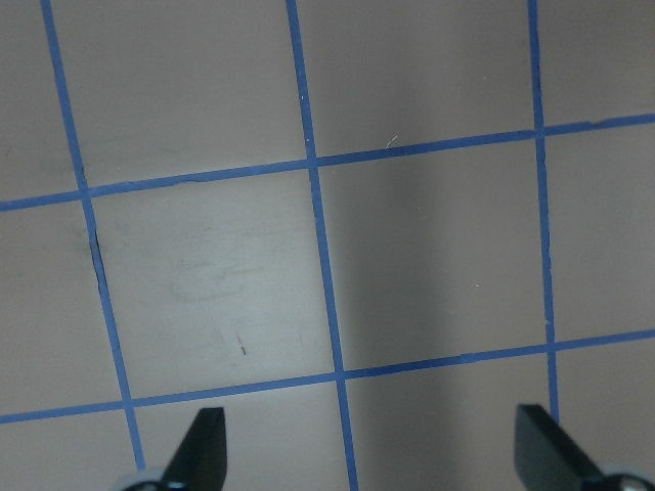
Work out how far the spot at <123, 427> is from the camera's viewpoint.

53.6 centimeters

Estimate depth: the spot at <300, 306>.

51.9 centimeters

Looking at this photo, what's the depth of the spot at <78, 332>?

51.7 centimeters

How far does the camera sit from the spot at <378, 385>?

53.6 centimeters

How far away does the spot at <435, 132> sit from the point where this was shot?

49.3 centimeters

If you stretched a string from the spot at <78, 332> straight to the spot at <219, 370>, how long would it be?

15.9 centimeters

